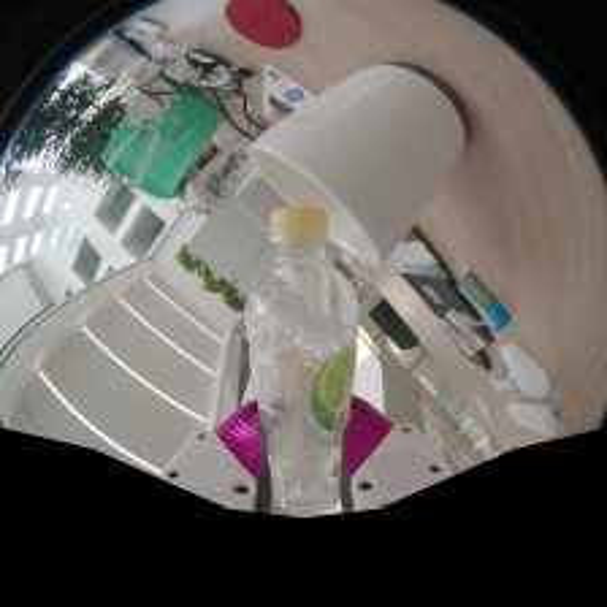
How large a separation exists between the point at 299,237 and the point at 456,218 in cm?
16.7

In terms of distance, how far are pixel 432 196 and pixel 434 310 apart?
42.6cm

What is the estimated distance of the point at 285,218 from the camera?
99 mm

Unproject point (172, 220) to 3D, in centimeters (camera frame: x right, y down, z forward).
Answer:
(-372.7, -230.1, 568.9)

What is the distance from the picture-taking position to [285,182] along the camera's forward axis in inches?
5.14

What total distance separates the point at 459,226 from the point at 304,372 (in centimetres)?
19.7

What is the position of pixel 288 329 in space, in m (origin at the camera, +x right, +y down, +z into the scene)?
(-0.006, 0.011, 0.092)

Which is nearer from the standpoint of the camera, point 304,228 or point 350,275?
point 304,228

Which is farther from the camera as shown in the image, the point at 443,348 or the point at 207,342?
the point at 207,342

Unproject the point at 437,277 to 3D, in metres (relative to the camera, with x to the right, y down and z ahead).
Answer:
(0.195, -0.035, 0.305)

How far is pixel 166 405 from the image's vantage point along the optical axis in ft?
12.082

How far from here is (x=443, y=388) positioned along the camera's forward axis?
416.2cm

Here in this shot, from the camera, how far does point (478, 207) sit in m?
0.135

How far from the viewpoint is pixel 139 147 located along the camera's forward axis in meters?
0.327

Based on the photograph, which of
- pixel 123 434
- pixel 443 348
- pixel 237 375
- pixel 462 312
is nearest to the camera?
pixel 462 312

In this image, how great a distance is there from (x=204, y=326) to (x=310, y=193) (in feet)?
27.562

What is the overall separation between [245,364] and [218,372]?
3.853ft

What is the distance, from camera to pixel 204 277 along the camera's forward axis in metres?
2.991

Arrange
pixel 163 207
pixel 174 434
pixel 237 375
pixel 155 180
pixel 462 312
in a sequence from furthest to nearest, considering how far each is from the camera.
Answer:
pixel 237 375 → pixel 163 207 → pixel 174 434 → pixel 155 180 → pixel 462 312

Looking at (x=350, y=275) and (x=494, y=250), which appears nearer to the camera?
(x=494, y=250)

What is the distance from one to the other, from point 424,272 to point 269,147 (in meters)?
0.336

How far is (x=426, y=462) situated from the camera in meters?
0.065

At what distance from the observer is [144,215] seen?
17.283 ft
